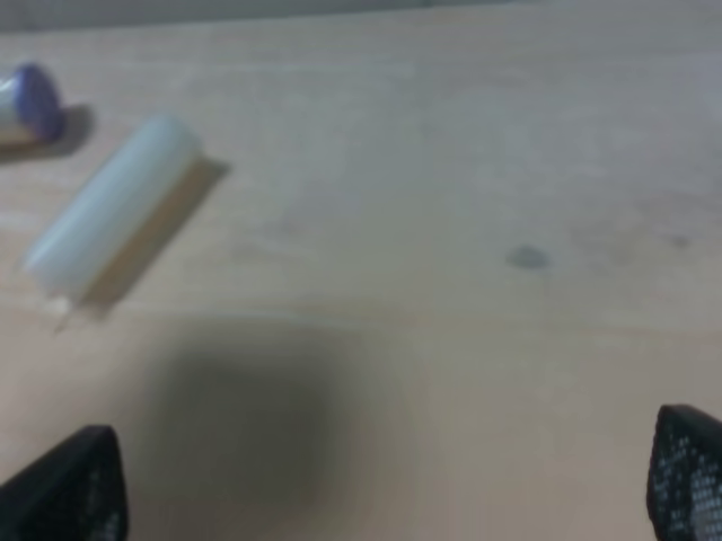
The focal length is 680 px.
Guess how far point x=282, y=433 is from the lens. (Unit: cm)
40.2 cm
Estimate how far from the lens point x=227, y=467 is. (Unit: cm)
39.4 cm
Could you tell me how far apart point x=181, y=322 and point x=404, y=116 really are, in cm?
25.5 cm
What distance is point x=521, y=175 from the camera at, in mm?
508 mm
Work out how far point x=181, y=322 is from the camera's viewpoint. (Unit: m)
0.467 m
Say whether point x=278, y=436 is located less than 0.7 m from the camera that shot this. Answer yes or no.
yes
